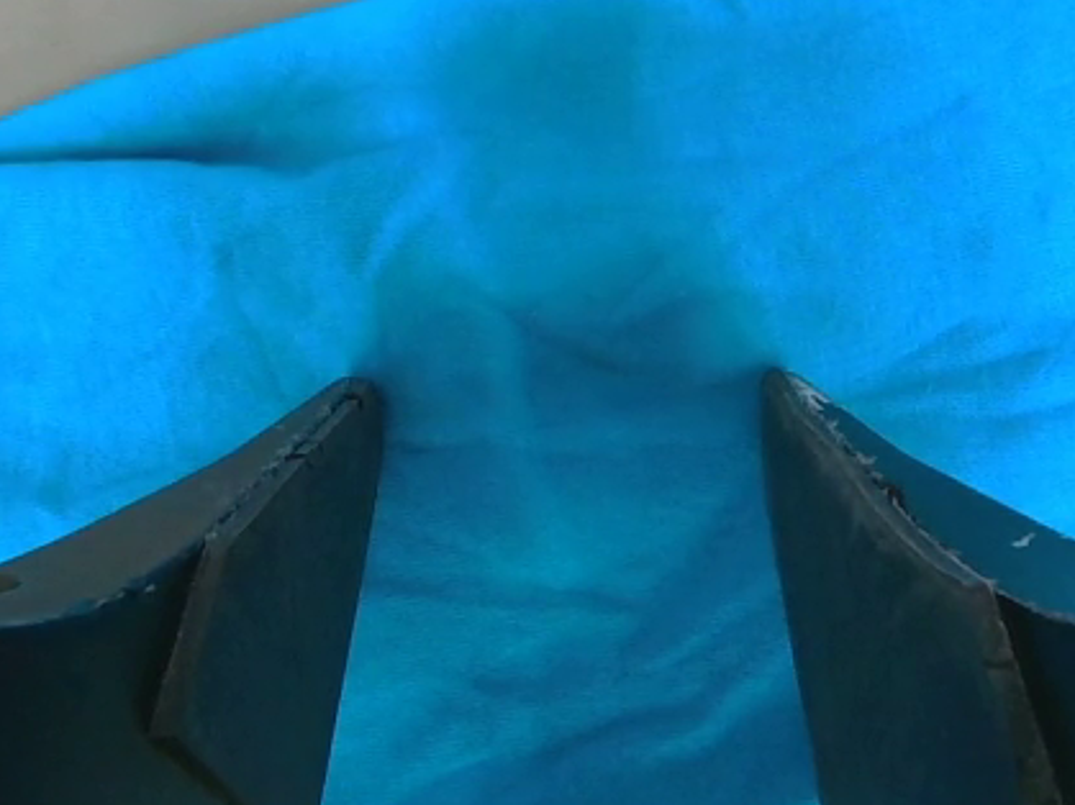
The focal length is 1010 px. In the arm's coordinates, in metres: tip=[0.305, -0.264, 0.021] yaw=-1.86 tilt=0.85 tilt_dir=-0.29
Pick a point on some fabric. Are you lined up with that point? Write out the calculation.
Fabric: at (971, 134)
Going straight down, the gripper lands at: (565, 399)
Gap right in the picture: about 0.054 m
Gap up in the picture: about 0.038 m
Picture right, in the arm's axes = (cos(yaw), sin(yaw)) = (cos(-1.86), sin(-1.86)) = (-0.285, -0.958)
Picture up, in the arm's axes = (-sin(yaw), cos(yaw)) = (0.958, -0.285)
Move = gap right * picture right + gap up * picture up = 0.054 * (-0.285, -0.958) + 0.038 * (0.958, -0.285) = (0.021, -0.063) m
New position = tip + move = (0.305, -0.264) + (0.021, -0.063) = (0.326, -0.327) m
Distance to move = sqrt(0.021^2 + (-0.063)^2) = 0.066 m
Lined up (within 0.02 m)? 0.066 >= 0.02, so no
